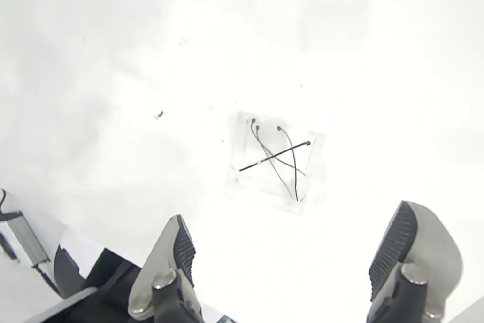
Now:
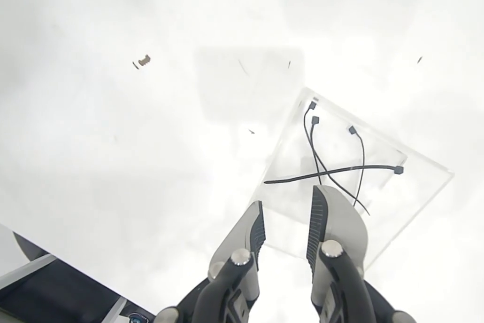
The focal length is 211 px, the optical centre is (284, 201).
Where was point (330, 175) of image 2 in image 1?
[276, 157]
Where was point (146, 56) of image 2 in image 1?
[161, 111]
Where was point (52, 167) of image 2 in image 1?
[111, 185]
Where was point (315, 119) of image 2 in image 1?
[257, 127]
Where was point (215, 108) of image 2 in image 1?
[201, 132]
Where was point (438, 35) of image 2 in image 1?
[306, 73]
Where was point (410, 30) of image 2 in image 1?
[291, 73]
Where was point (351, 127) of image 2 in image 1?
[278, 127]
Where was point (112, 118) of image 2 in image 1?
[145, 148]
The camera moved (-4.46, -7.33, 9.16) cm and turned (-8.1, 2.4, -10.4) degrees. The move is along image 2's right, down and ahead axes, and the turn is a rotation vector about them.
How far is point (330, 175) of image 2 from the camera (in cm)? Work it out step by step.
Match in image 1: (276, 157)
Lens distortion: small
Without the rotation = (276, 157) rotated by (8.1, -2.4, 10.4) degrees = (278, 123)
Shift in x = 278 − 330 = -52 px
Pixels from centre = 278 − 284 = -6 px
Depth = (focal length × move right − pixels from centre × move ahead) ÷ shift = (211 × (-4.46) − (-6) × 9.16) ÷ (-52) = (-941.06 − (-54.96)) ÷ (-52) = -886.1 ÷ (-52) = 17.0 cm
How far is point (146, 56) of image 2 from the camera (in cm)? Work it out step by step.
Match in image 1: (161, 111)
Lens distortion: small
Without the rotation = (161, 111) rotated by (8.1, -2.4, 10.4) degrees = (161, 46)
Shift in x = 161 − 146 = 15 px
Pixels from centre = 161 − 284 = -123 px
Depth = (focal length × move right − pixels from centre × move ahead) ÷ shift = (211 × (-4.46) − (-123) × 9.16) ÷ 15 = (-941.06 − (-1126.68)) ÷ 15 = 185.62 ÷ 15 = 12.4 cm
